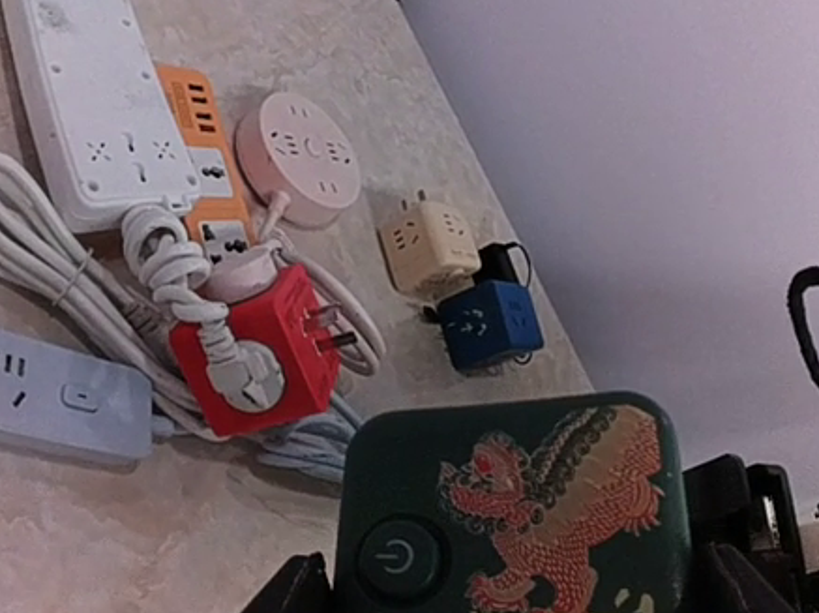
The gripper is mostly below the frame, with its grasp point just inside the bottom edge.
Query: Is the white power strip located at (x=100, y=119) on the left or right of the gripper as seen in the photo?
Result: left
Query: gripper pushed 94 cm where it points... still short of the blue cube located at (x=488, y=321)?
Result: no
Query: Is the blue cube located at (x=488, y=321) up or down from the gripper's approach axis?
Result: down
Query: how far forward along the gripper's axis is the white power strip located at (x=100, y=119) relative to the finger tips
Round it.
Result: about 23 cm
